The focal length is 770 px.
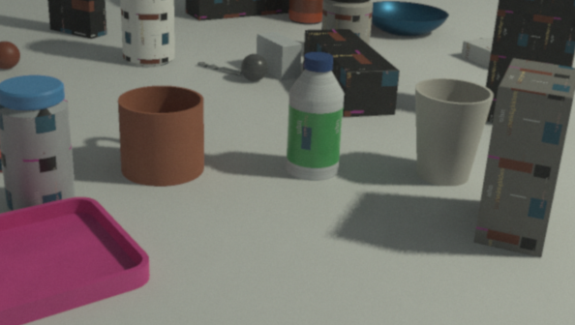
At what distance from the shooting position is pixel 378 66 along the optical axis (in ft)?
3.32

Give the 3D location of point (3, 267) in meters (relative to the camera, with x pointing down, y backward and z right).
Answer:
(0.087, -0.655, -0.234)

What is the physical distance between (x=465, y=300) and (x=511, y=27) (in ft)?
1.48

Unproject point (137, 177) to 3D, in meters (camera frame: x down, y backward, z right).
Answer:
(0.015, -0.808, -0.154)

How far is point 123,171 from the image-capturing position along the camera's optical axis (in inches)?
32.45

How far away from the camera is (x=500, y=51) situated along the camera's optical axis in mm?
978

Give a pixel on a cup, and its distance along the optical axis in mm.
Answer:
(449, 128), 797 mm

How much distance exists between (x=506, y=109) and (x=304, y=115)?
0.732ft

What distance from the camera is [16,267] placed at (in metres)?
0.66

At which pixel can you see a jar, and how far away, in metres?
[147, 13], 1.127 metres

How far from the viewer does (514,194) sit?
0.69 metres

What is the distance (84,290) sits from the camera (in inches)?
24.00

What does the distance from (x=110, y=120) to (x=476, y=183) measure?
1.474 feet

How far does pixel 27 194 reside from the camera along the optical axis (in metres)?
0.72

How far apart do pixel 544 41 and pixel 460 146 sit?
0.790 feet

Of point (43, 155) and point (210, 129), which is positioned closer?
point (43, 155)

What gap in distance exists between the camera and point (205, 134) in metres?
0.94

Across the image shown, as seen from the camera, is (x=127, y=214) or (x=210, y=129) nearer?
(x=127, y=214)
